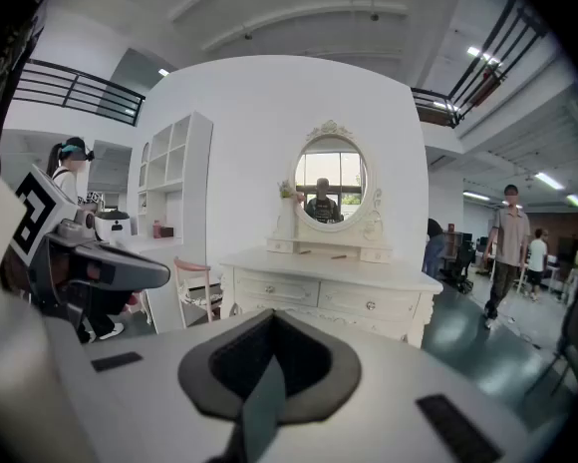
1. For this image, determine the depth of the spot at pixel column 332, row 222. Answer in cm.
92.8 cm
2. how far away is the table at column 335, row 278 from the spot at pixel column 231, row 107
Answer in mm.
1572 mm
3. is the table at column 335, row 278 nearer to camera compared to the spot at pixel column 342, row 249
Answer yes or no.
Yes
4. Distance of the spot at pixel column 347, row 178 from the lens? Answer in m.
0.903 m
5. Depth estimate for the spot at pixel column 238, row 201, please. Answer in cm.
111.9 cm
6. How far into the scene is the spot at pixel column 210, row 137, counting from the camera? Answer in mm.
1168 mm
